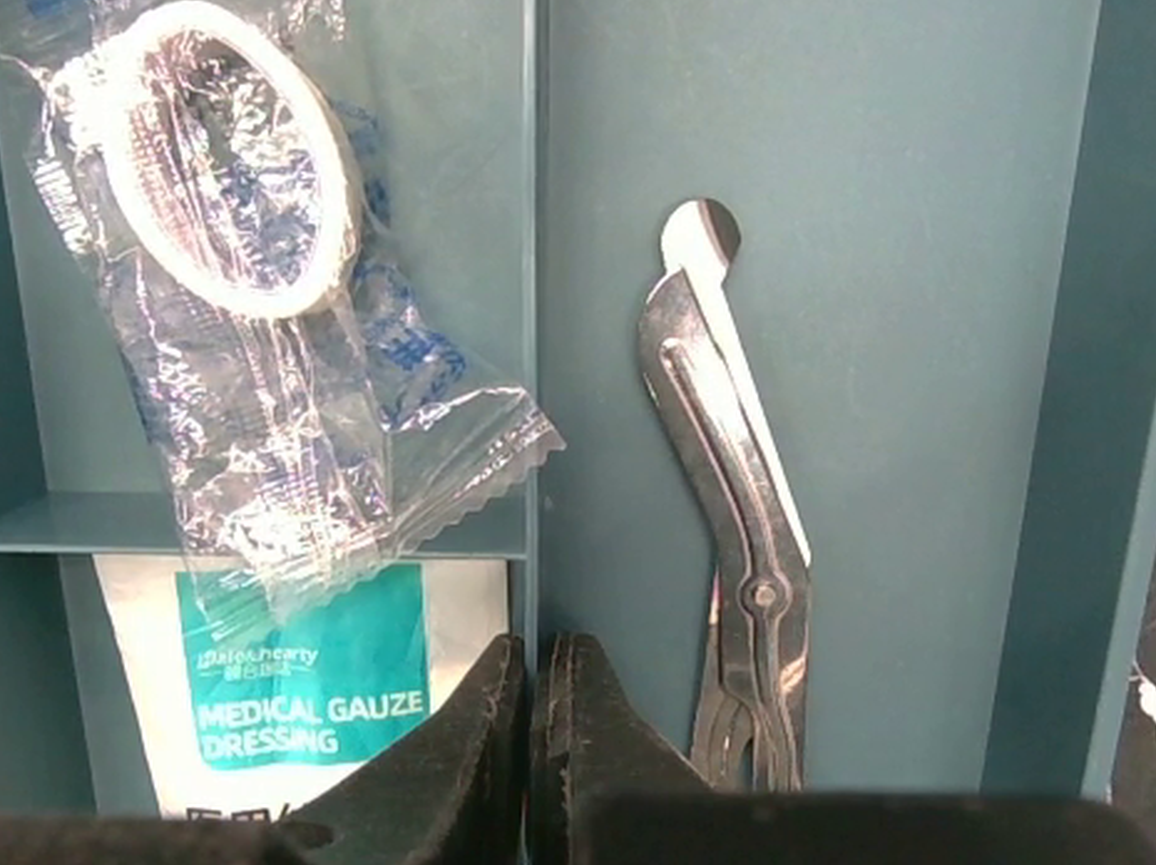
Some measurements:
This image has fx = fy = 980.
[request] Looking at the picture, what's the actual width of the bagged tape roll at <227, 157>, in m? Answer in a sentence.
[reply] That'd be about 0.027 m.
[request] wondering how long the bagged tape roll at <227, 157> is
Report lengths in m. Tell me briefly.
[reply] Roughly 0.038 m.
